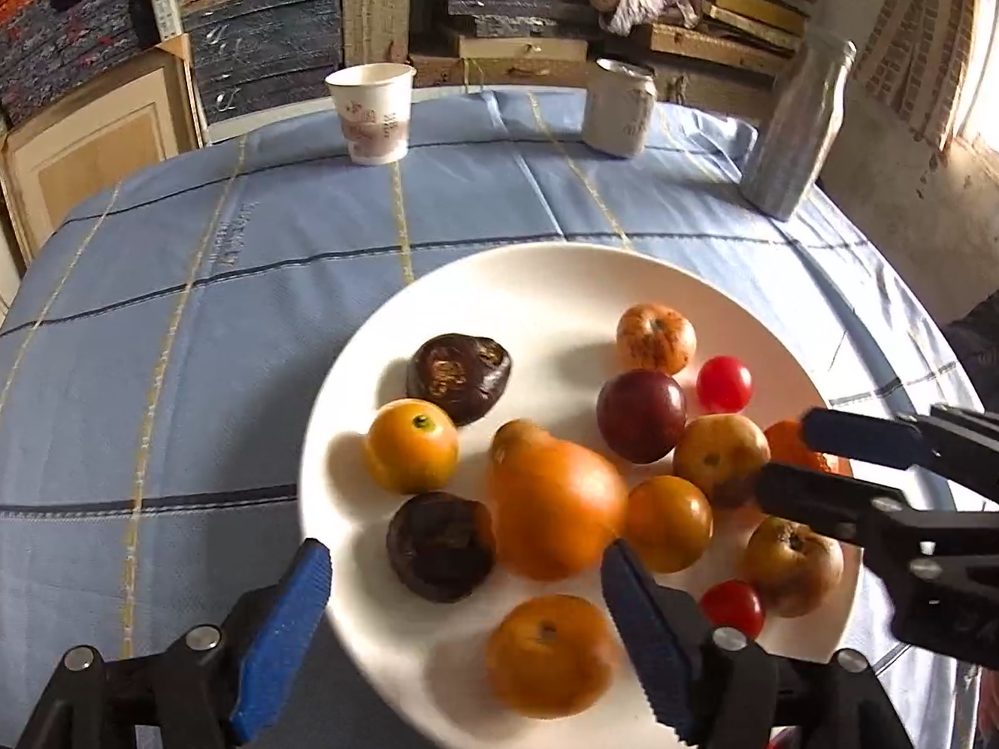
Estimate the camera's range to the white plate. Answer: Roughly 22.5 centimeters.
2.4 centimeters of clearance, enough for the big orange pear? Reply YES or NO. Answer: NO.
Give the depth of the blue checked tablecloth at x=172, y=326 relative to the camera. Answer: Roughly 25.2 centimeters.
